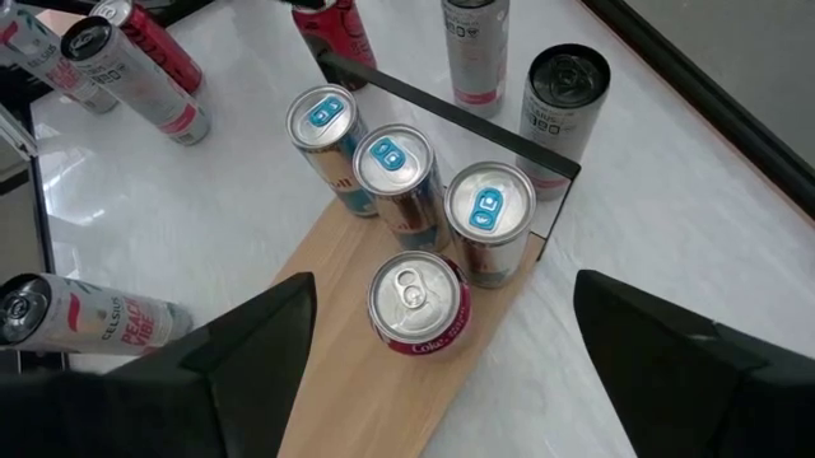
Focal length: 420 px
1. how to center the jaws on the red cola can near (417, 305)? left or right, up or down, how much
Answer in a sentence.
Go 0.2 inches left and 2.7 inches down.
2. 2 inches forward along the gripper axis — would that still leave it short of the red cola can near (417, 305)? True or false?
true
